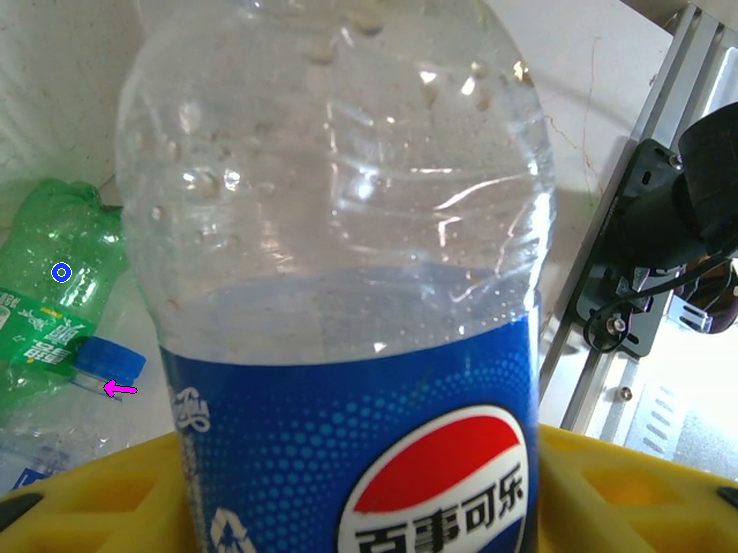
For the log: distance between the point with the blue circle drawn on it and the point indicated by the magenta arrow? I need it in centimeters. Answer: Around 6.4 cm, point to point.
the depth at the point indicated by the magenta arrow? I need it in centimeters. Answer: Around 23.5 cm.
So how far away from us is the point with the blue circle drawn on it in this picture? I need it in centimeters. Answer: Maybe 22.8 cm.
